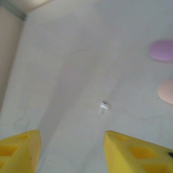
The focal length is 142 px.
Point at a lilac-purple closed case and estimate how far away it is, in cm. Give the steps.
Location: (166, 49)
Edges: (166, 39), (166, 61)
Apparent size = 61 − 39 = 22 px
Real size ≈ 4.5 cm
Depth = focal length × real size ÷ apparent size = 142 × 4.5 ÷ 22 = 29.0 cm
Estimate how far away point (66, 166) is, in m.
0.386
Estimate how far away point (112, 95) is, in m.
0.358
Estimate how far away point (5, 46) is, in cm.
75.5
